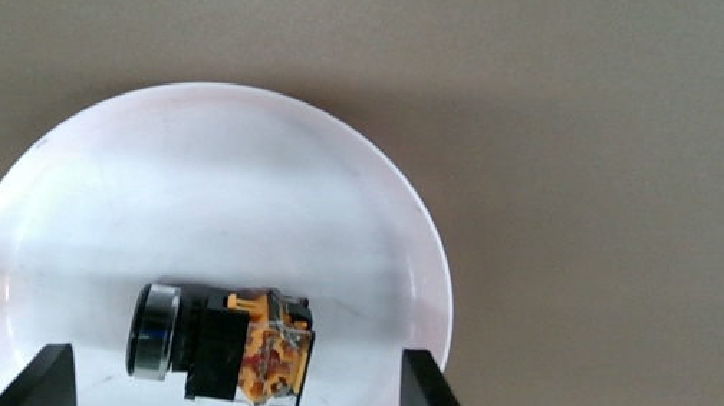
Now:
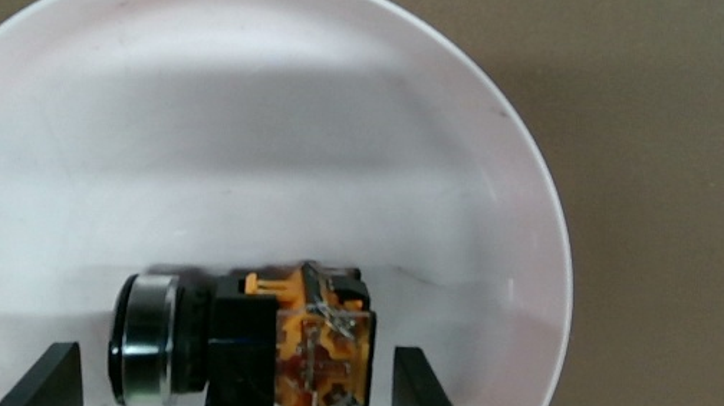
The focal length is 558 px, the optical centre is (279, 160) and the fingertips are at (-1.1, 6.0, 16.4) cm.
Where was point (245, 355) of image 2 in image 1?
[222, 350]
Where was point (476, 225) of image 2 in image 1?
[393, 278]
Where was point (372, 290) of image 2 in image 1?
[315, 316]
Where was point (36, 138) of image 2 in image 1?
[91, 178]
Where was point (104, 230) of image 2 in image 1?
[130, 248]
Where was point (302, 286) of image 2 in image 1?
[267, 307]
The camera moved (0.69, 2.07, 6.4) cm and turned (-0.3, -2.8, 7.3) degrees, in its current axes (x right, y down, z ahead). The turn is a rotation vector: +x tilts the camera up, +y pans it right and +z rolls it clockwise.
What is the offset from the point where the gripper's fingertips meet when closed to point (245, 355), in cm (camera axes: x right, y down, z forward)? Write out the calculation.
Same point in image 1: (222, 350)
Lens distortion: small
Without the rotation = (222, 350) rotated by (0.3, 2.8, -7.3) degrees = (274, 350)
Parallax in x = 274 − 245 = 29 px
Pixels from centre = 274 − 279 = -5 px
Depth = (focal length × move right − pixels from centre × move ahead) ÷ parallax = (558 × 0.69 − (-5) × 6.4) ÷ 29 = (385.02 − (-32)) ÷ 29 = 417.02 ÷ 29 = 14.4 cm
Right of the camera = (x − centre x) × depth ÷ focal length = (245 − 279) × 14.4 ÷ 558 = -0.9 cm
Down from the camera = (y − centre y) × depth ÷ focal length = (355 − 160) × 14.4 ÷ 558 = 5.0 cm
From the fingertips = (right, down, depth) − fingertips = (-0.9, 5.0, 14.4) − (-1.1, 6.0, 16.4) = (0.2, -1.0, -2.0) cm
Would the fingertips close on that exact spot? maybe
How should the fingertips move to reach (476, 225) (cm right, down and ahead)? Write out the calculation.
Same point in image 1: (393, 278)
Lens distortion: small
Without the rotation = (393, 278) rotated by (0.3, 2.8, -7.3) degrees = (436, 259)
Parallax in x = 436 − 476 = -40 px
Pixels from centre = 436 − 279 = 157 px
Depth = (focal length × move right − pixels from centre × move ahead) ÷ parallax = (558 × 0.69 − 157 × 6.4) ÷ (-40) = (385.02 − 1004.8) ÷ (-40) = -619.78 ÷ (-40) = 15.5 cm
Right of the camera = (x − centre x) × depth ÷ focal length = (476 − 279) × 15.5 ÷ 558 = 5.5 cm
Down from the camera = (y − centre y) × depth ÷ focal length = (225 − 160) × 15.5 ÷ 558 = 1.8 cm
From the fingertips = (right, down, depth) − fingertips = (5.5, 1.8, 15.5) − (-1.1, 6.0, 16.4) = (6.6, -4.2, -0.9) cm
Would the fingertips close on that exact spot? no
